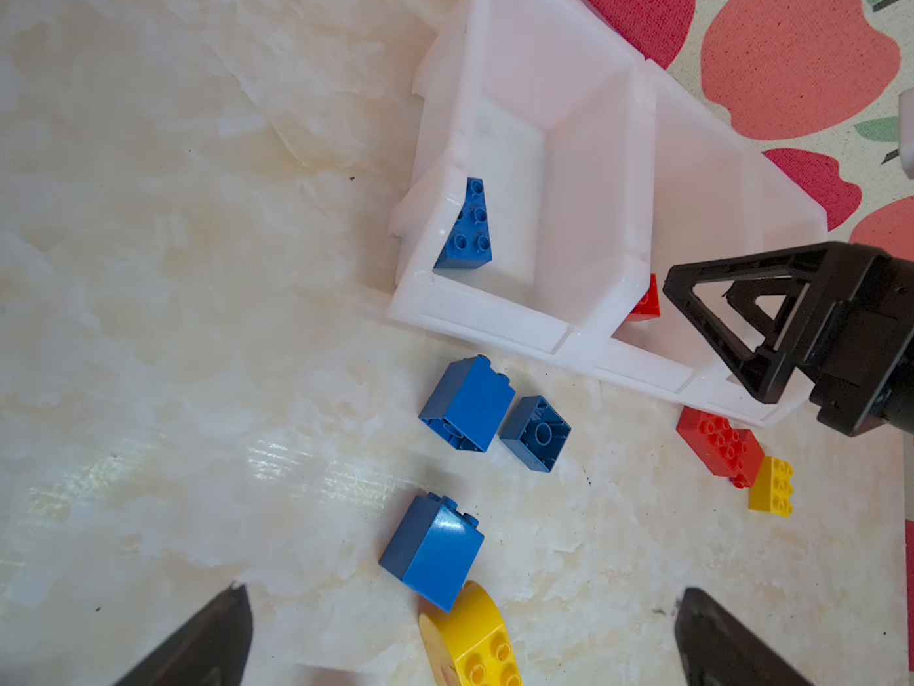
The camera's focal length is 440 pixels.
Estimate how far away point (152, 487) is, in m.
0.18
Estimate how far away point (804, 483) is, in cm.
46.2
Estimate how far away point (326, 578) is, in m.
0.22
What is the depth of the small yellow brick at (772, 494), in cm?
37.6
